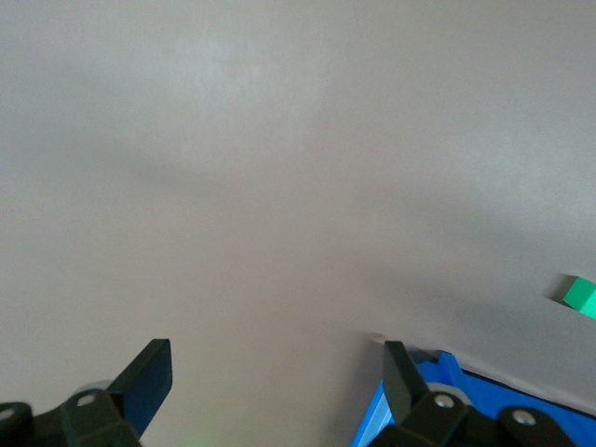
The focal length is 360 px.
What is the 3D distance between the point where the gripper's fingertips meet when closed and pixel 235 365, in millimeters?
402

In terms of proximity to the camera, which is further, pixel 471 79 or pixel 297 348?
pixel 297 348

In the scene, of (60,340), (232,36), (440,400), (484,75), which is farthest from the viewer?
(60,340)

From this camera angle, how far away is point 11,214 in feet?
1.715

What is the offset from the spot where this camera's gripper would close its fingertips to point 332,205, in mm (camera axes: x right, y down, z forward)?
(51, -90, 289)

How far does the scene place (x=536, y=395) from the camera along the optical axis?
1.553 ft

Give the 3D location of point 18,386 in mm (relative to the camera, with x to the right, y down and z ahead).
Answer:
(-474, 266, 601)

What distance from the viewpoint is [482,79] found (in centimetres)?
39.5

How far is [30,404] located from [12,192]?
1.201ft

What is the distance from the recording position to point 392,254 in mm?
458

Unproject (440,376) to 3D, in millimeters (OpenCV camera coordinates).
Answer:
(169, 180, 432)

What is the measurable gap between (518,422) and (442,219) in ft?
1.208

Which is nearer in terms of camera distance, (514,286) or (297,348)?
(514,286)

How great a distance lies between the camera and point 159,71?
0.443 m

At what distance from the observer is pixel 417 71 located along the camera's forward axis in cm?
40.2

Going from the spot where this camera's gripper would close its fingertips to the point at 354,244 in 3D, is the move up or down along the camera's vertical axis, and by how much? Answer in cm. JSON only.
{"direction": "up", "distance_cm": 4.1}

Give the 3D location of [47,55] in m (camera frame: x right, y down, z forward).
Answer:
(-0.323, -0.220, 0.458)

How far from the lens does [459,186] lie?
0.426 m

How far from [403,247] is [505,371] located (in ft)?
0.716

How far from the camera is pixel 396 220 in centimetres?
44.6

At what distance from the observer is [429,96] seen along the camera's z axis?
1.335 feet

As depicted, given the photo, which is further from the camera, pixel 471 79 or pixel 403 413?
pixel 471 79

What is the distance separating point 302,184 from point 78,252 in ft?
1.131

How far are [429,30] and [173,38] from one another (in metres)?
0.297

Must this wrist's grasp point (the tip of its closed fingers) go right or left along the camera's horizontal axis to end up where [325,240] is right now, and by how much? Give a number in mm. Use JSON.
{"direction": "right", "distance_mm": 42}

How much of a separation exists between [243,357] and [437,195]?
34.9 cm

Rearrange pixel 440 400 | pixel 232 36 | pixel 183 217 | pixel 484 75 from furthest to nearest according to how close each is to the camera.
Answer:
pixel 183 217 → pixel 232 36 → pixel 484 75 → pixel 440 400
